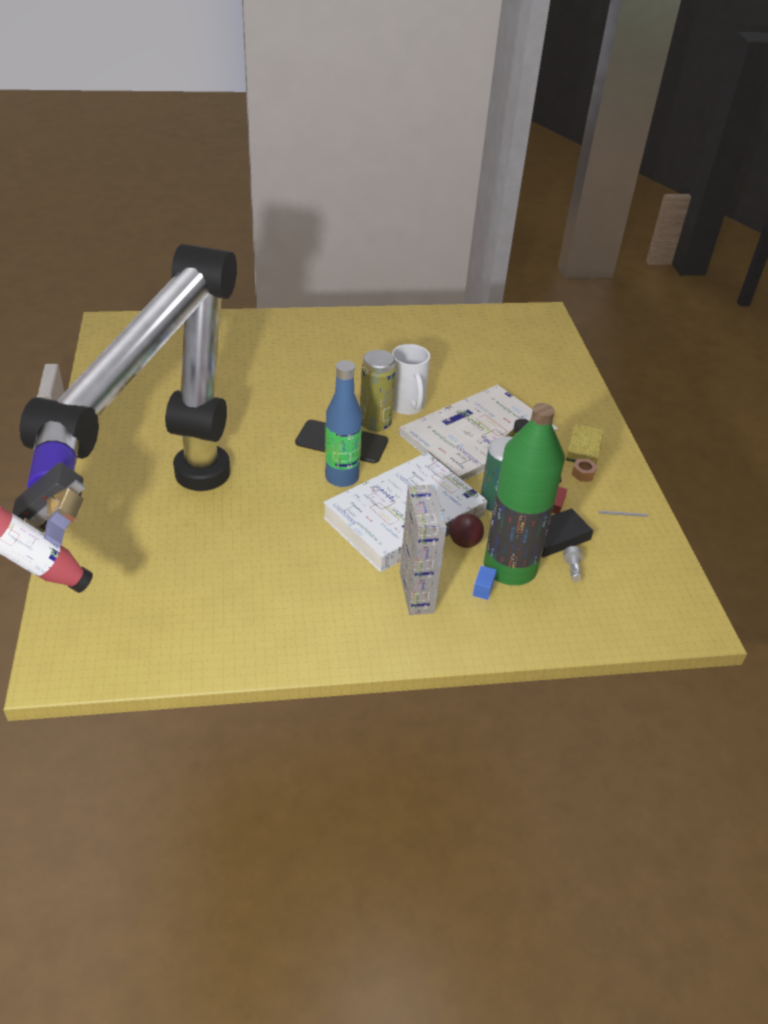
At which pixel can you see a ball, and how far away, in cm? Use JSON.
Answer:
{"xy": [466, 530], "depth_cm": 146.3}

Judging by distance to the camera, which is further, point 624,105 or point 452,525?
point 624,105

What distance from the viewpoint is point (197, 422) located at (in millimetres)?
1478

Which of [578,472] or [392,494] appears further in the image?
[578,472]

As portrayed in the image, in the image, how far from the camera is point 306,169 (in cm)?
249.7

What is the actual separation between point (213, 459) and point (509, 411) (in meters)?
0.573

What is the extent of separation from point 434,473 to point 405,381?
0.223 metres

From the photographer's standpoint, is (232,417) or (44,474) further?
(232,417)

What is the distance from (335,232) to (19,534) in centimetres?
181.4

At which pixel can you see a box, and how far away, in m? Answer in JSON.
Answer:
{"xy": [566, 532], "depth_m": 1.508}

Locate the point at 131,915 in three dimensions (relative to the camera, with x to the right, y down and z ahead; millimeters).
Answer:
(-517, 826, 1880)

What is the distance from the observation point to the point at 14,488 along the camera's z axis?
2.797 meters

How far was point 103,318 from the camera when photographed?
6.398ft

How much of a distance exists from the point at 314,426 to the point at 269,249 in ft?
3.705

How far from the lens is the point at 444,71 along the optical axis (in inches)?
93.28

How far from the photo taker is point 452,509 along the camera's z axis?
1517mm

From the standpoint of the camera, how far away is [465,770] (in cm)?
216.8

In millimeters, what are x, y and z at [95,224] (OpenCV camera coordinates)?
(-1281, -1277, 4081)

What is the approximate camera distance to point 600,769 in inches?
86.19
